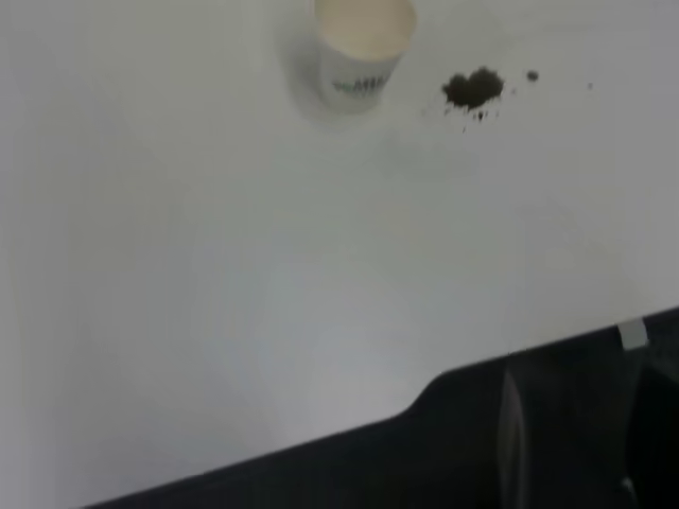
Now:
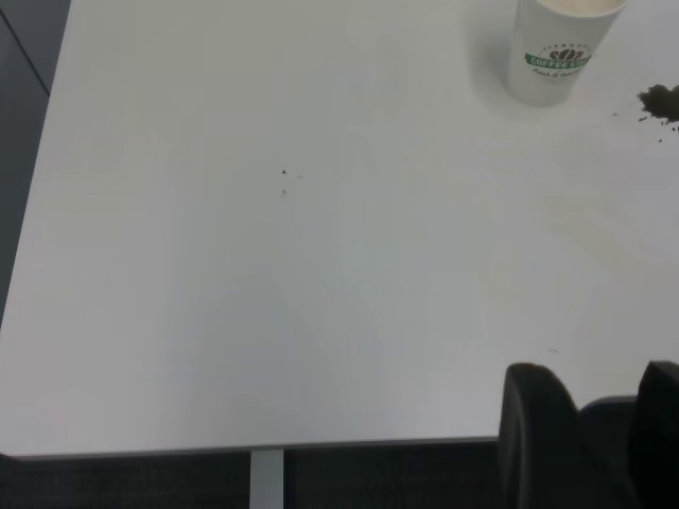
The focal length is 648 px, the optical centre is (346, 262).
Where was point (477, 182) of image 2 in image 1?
[314, 203]
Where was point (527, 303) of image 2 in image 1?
[374, 311]
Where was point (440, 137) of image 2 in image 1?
[272, 162]
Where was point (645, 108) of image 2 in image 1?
[448, 99]
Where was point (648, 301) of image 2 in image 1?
[470, 286]
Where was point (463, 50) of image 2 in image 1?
[276, 64]
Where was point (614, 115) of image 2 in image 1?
[422, 111]
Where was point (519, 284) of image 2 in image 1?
[365, 295]
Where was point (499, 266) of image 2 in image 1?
[345, 281]
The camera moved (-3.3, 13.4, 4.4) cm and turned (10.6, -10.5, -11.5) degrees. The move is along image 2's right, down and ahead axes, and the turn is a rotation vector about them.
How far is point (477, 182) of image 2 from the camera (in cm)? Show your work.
In image 1: (314, 203)
Lens distortion: small
With the camera's turn undone = (314, 203) rotated by (-10.6, 10.5, 11.5) degrees = (433, 330)
Shift in y = 330 − 182 = 148 px
Pixels from centre = 330 − 262 = 68 px
Depth = (focal length × move down − pixels from centre × move ahead) / shift = (648 × 13.4 − 68 × 4.4) / 148 = (8683.2 − 299.2) / 148 = 8384 / 148 = 56.6 cm
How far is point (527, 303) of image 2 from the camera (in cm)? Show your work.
In image 1: (374, 311)
Lens distortion: small
With the camera's turn undone = (374, 311) rotated by (-10.6, 10.5, 11.5) degrees = (474, 454)
Shift in y = 454 − 303 = 151 px
Pixels from centre = 454 − 262 = 192 px
Depth = (focal length × move down − pixels from centre × move ahead) / shift = (648 × 13.4 − 192 × 4.4) / 151 = (8683.2 − 844.8) / 151 = 7838.4 / 151 = 51.9 cm
